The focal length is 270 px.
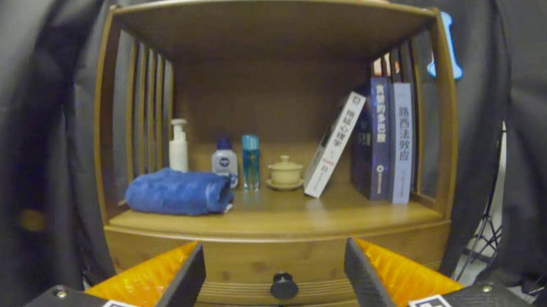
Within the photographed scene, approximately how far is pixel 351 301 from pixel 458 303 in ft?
1.17

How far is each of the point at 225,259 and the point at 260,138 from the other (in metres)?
0.41

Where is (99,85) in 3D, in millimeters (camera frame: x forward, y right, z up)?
(336, -259, 112)

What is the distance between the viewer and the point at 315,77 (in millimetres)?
692

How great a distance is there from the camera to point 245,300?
13.71 inches

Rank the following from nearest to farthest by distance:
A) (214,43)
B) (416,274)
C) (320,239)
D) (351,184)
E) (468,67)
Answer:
(416,274)
(320,239)
(214,43)
(351,184)
(468,67)

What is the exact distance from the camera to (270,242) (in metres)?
0.35

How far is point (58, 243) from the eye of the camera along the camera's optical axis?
1.953 ft

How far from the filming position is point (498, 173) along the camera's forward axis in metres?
0.94

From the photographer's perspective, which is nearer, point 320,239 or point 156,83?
point 320,239

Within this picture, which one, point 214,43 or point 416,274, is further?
point 214,43

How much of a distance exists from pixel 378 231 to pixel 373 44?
44.6 centimetres

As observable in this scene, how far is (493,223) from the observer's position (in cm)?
100.7

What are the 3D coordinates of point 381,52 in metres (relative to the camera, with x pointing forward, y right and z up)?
(0.586, 0.262, 0.278)

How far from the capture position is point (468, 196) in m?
0.87

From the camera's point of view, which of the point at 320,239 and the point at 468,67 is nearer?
the point at 320,239

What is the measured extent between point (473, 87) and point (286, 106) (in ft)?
2.34

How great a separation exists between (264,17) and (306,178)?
393 mm

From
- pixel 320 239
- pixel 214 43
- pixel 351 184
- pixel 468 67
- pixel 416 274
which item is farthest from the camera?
pixel 468 67

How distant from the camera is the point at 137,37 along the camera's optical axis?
1.443 feet

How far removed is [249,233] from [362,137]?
342 mm

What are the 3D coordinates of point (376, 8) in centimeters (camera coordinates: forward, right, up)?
(35.5, 16.4, 26.2)

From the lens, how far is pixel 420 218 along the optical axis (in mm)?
382
